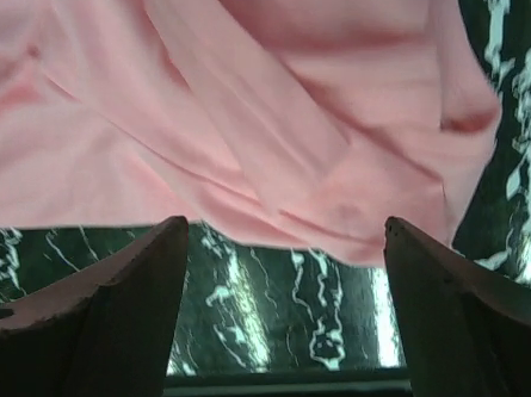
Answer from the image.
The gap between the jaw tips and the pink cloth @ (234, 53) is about 3.2in.
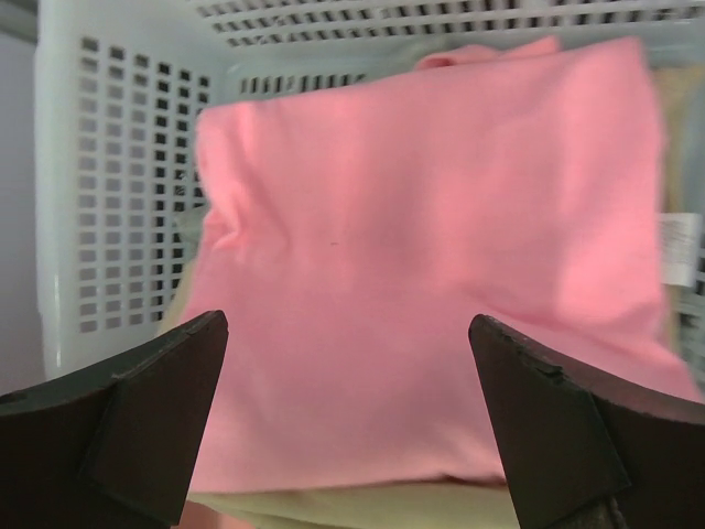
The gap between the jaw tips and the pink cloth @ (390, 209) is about 3.4in.
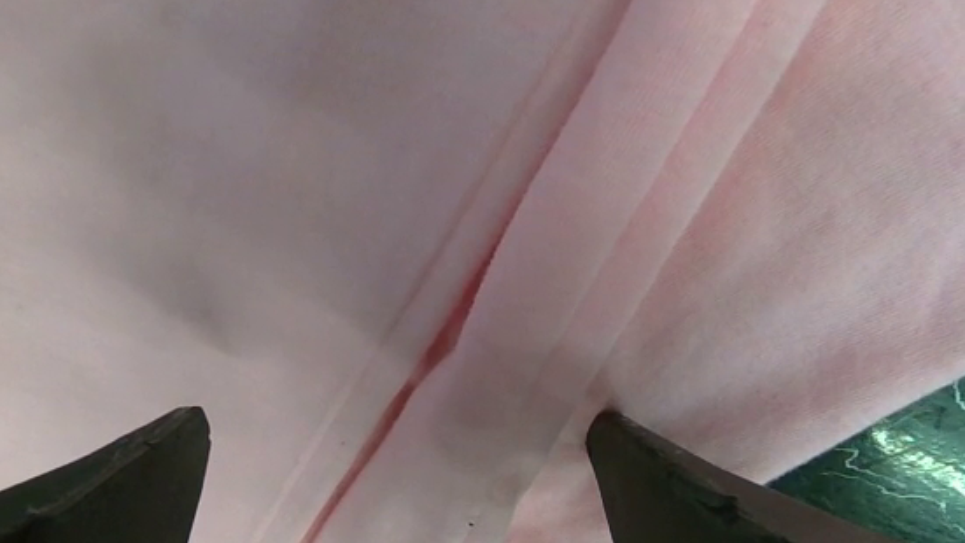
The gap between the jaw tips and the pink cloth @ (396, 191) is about 2.1in.
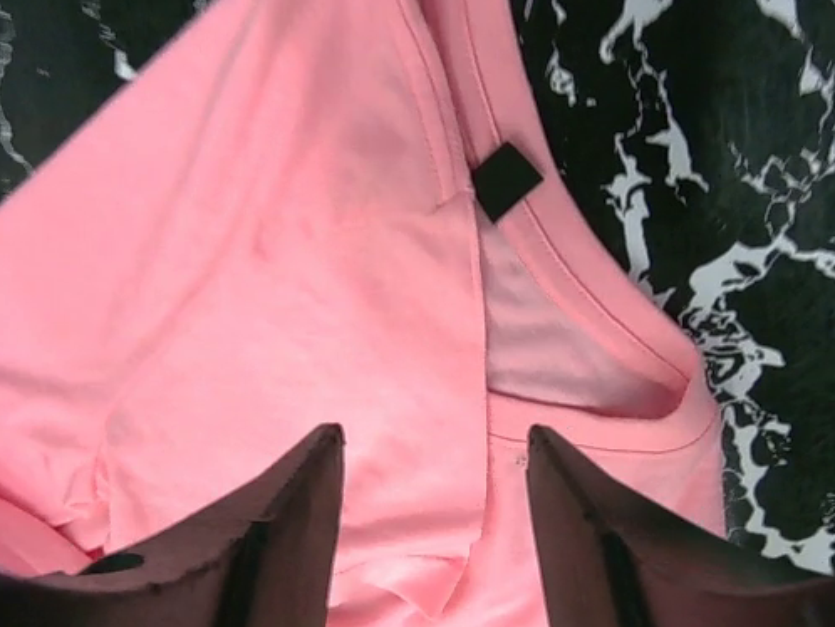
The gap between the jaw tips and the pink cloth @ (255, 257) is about 4.1in.
